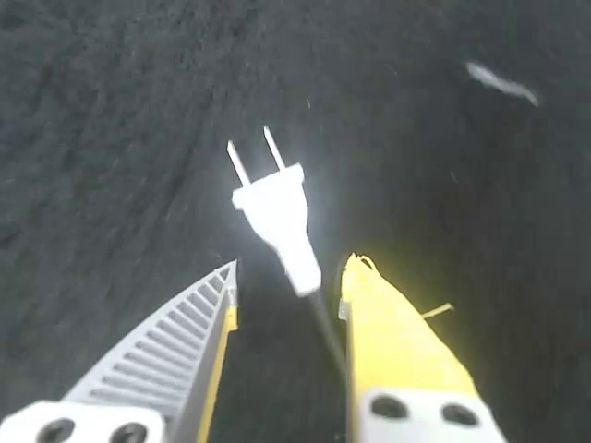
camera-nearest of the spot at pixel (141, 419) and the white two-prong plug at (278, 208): spot at pixel (141, 419)
